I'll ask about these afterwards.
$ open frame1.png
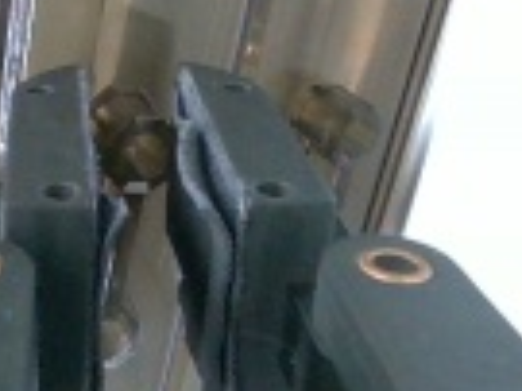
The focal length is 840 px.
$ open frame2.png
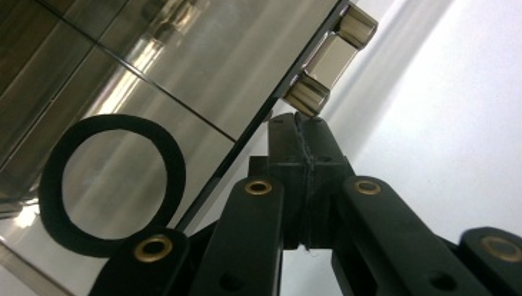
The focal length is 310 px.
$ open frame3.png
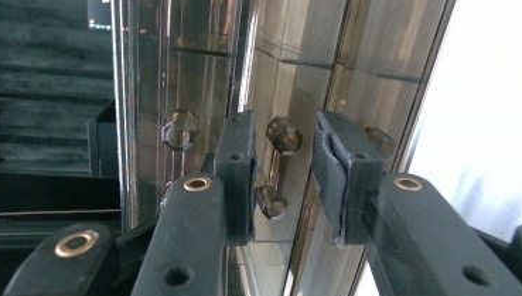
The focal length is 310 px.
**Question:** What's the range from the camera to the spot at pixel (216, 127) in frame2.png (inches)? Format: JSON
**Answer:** {"answer_in": 6}

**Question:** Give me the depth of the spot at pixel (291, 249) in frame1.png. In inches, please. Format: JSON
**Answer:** {"answer_in": 3}

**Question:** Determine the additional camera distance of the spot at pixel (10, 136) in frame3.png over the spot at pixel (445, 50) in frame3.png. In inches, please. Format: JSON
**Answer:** {"answer_in": 62}

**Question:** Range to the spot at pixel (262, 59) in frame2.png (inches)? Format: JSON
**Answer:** {"answer_in": 6}

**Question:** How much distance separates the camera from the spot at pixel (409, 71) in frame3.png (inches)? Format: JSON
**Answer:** {"answer_in": 4}

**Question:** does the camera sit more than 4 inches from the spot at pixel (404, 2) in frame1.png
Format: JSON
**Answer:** {"answer": true}

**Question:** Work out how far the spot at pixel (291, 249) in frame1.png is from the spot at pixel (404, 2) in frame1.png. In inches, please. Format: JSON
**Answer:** {"answer_in": 2}

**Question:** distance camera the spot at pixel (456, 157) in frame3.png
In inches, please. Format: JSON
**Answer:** {"answer_in": 4}

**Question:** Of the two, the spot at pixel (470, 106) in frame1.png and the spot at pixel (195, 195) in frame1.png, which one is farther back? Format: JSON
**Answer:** {"answer": "spot at pixel (470, 106) in frame1.png"}

